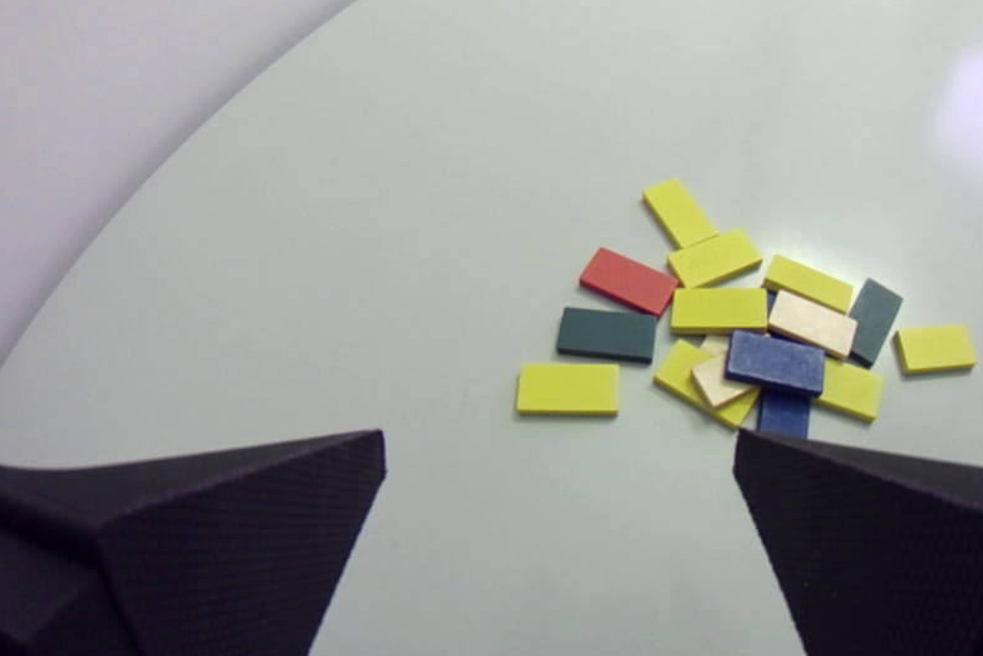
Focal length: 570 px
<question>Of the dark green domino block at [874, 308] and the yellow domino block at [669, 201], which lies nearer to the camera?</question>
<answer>dark green domino block</answer>
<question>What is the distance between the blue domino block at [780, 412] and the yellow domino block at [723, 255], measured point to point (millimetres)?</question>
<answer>88</answer>
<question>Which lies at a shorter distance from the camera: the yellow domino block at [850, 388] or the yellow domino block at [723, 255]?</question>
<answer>yellow domino block at [850, 388]</answer>
